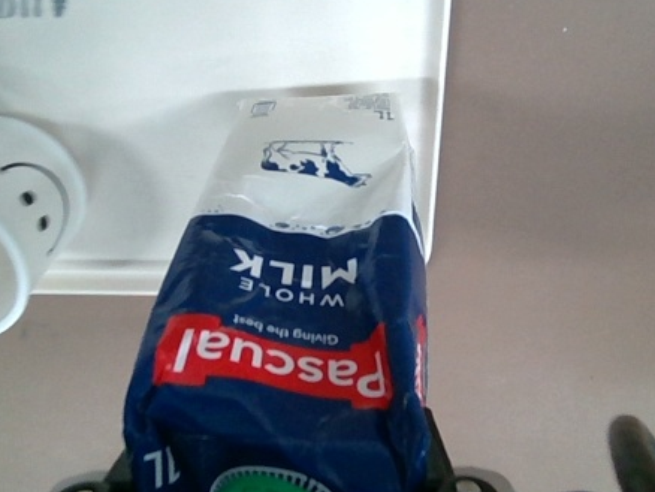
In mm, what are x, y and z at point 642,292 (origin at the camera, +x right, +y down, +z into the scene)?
(201, 29, 369)

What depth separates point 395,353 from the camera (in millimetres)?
131

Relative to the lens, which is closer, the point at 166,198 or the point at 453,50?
the point at 453,50

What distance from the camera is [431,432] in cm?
13.9

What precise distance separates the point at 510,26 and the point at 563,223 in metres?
0.12

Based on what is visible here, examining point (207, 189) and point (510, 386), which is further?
point (510, 386)

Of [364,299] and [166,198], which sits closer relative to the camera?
[364,299]

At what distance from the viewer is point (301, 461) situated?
0.379 ft

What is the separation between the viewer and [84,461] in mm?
481

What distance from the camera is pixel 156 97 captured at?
12.05 inches

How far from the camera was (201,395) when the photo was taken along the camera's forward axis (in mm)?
122

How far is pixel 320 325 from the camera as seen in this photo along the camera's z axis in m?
0.14

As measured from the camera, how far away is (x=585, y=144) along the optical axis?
31.7 centimetres

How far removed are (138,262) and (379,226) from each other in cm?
24.1

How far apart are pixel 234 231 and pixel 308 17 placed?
15.9cm

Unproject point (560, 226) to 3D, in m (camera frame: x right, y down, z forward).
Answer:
(0.139, -0.012, 0.345)

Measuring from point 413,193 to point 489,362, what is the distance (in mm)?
247

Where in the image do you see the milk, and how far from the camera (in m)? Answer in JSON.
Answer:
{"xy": [287, 338], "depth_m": 0.135}
